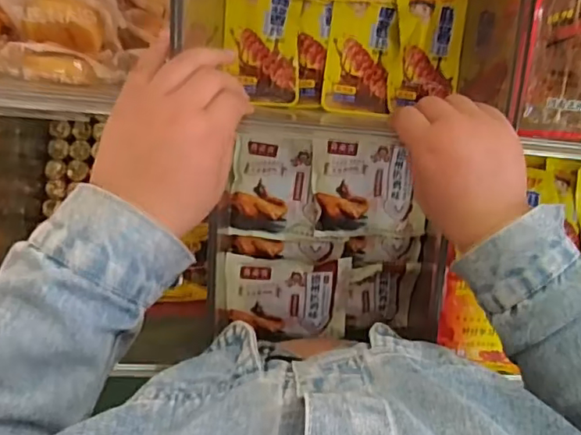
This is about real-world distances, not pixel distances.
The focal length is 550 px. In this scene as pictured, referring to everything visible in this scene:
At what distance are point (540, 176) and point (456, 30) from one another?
197 millimetres

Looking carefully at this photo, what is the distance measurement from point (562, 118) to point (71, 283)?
35.4 centimetres

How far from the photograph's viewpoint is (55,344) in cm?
34.3

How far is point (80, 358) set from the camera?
0.348 m

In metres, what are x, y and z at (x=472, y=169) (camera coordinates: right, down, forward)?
(0.121, -0.032, 0.346)

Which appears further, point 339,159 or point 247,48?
point 339,159

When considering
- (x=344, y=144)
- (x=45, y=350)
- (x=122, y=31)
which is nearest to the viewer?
(x=45, y=350)

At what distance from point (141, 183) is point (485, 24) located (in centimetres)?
36.0

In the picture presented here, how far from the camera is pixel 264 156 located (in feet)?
2.119

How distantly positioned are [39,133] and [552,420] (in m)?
0.668

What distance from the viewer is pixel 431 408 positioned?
27.4 cm

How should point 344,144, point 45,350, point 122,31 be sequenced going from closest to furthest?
point 45,350
point 122,31
point 344,144

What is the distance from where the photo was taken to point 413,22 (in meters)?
0.508

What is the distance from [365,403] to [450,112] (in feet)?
0.672

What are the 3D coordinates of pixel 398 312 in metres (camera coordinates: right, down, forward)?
(0.149, 0.128, 0.731)

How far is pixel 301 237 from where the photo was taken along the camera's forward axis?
2.165 feet

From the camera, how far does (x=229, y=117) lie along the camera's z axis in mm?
380

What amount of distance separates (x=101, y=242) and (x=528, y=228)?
265mm

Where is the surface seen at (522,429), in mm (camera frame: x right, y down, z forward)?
(134, 123, 301)

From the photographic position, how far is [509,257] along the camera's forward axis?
0.343 m

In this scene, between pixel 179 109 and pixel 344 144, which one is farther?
pixel 344 144

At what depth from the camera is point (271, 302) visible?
668 millimetres
